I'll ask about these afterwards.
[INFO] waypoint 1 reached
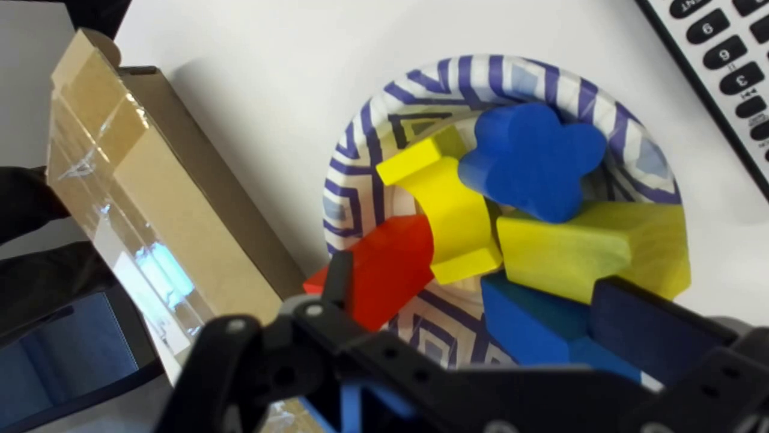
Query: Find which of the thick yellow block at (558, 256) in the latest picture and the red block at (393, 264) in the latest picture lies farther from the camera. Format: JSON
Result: {"answer": "red block"}
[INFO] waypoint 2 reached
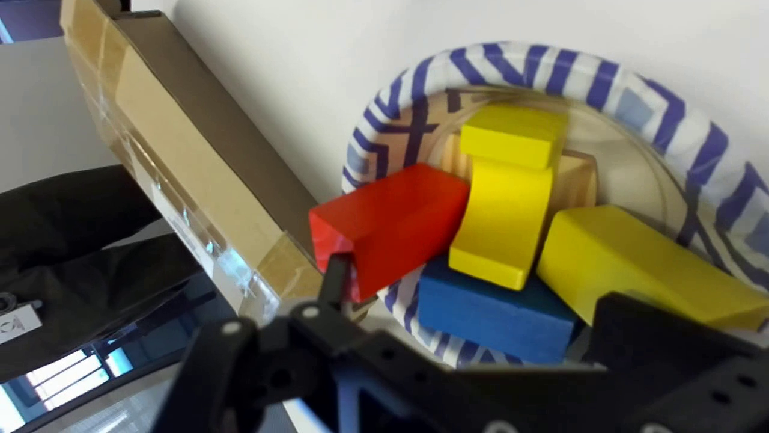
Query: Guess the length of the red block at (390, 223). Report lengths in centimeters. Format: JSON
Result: {"answer_cm": 6.8}
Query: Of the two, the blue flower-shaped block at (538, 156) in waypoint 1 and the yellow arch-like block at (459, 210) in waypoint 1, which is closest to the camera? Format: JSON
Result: {"answer": "blue flower-shaped block"}
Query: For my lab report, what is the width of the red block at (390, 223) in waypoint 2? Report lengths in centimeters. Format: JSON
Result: {"answer_cm": 4.0}
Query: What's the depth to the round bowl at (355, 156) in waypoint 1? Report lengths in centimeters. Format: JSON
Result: {"answer_cm": 18.8}
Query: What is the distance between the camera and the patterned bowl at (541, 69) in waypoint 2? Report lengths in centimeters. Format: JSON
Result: {"answer_cm": 12.0}
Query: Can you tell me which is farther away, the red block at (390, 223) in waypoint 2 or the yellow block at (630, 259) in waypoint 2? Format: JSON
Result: {"answer": "red block"}
